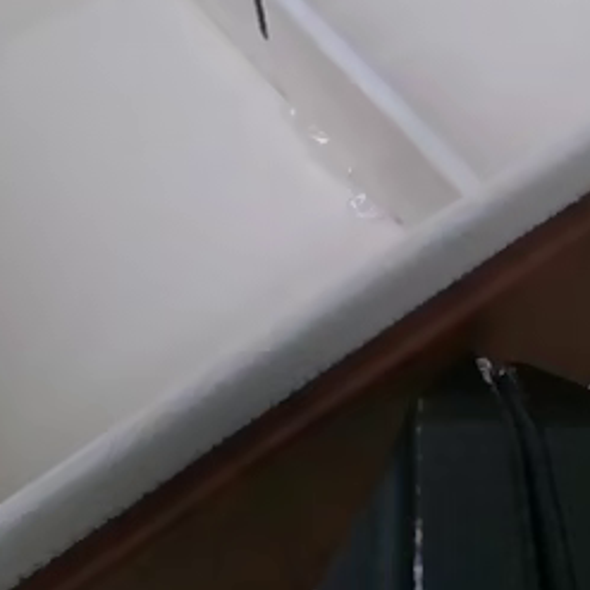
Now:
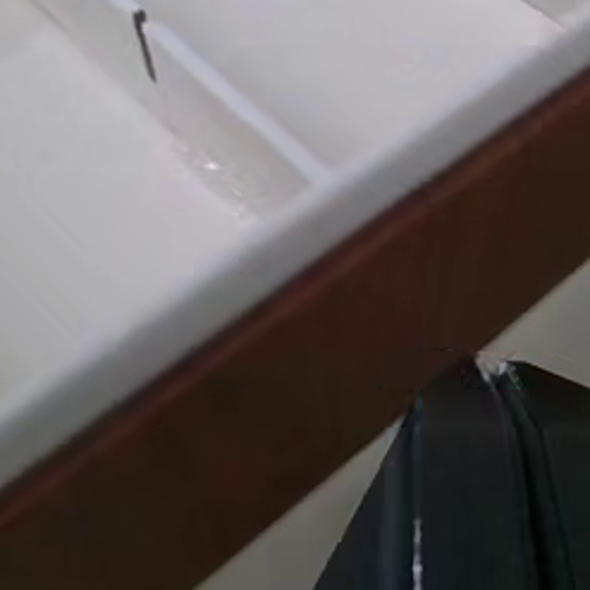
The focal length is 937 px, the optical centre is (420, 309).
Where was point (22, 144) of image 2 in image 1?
[119, 98]
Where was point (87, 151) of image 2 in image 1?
[189, 110]
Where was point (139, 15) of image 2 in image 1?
out of view
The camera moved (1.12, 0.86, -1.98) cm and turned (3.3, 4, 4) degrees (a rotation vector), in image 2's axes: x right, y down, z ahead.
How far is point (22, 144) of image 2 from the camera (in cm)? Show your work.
In image 1: (119, 98)
Lens distortion: small
With the camera's turn undone = (119, 98) rotated by (-3.3, -4, -4) degrees = (36, 173)
Disparity in y = 173 - 144 = 29 px
Pixels from centre = 173 - 309 = -136 px
Depth = (focal length * move down - pixels from centre * move ahead) / disparity = (937 * 0.86 - (-136) * (-1.98)) / 29 = (805.82 - 269.28) / 29 = 536.54 / 29 = 18.5 cm
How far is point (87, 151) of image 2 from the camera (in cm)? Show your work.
In image 1: (189, 110)
Lens distortion: small
With the camera's turn undone = (189, 110) rotated by (-3.3, -4, -4) degrees = (109, 181)
Disparity in y = 181 - 151 = 30 px
Pixels from centre = 181 - 309 = -128 px
Depth = (focal length * move down - pixels from centre * move ahead) / disparity = (937 * 0.86 - (-128) * (-1.98)) / 30 = (805.82 - 253.44) / 30 = 552.38 / 30 = 18.4 cm
